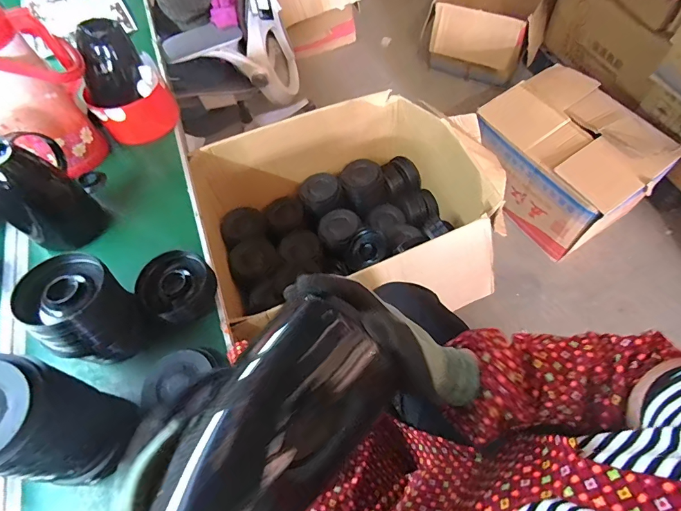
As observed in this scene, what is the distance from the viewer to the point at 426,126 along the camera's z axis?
1005mm

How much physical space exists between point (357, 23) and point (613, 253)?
1.889m

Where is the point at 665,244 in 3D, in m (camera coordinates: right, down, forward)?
(1.334, -0.043, 1.508)

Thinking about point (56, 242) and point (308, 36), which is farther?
point (308, 36)

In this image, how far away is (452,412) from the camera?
37.3 centimetres

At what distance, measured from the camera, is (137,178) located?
1047 mm

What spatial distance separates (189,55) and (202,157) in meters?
0.448

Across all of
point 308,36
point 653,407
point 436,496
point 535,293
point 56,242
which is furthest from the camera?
point 308,36

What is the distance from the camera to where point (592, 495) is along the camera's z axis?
24.6cm

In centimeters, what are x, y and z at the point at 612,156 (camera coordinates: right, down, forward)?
(90.7, -33.0, 123.4)

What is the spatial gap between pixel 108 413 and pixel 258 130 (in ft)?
2.415

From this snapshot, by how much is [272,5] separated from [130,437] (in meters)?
1.207

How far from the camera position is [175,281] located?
27.61 inches

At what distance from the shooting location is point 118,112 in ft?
2.911

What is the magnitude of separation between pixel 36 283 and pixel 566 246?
1538 millimetres

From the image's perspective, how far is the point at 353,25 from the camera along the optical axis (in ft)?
7.511

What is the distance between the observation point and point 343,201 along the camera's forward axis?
3.800 ft

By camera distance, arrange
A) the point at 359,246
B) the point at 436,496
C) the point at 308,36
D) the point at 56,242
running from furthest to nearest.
1. the point at 308,36
2. the point at 359,246
3. the point at 56,242
4. the point at 436,496

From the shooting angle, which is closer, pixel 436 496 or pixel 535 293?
pixel 436 496

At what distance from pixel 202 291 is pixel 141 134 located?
0.486 m

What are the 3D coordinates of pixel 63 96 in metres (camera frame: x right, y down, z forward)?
(-0.563, -0.326, 0.833)

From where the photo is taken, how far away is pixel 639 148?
1.242 meters

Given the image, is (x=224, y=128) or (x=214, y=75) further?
(x=224, y=128)
